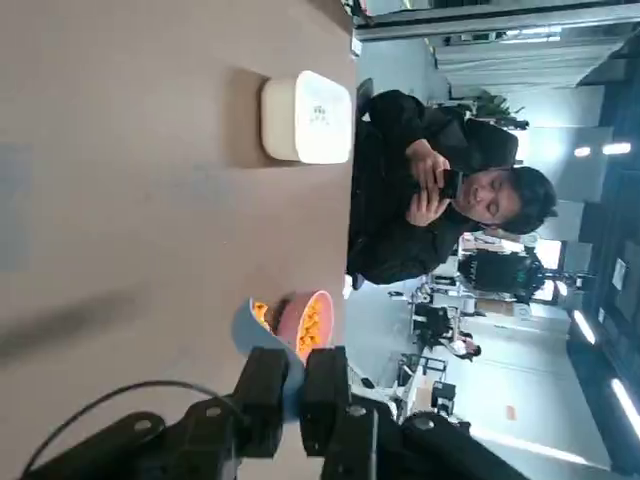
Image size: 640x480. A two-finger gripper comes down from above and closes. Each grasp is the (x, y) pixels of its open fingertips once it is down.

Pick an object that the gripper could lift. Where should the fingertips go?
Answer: [[125, 401], [129, 372]]

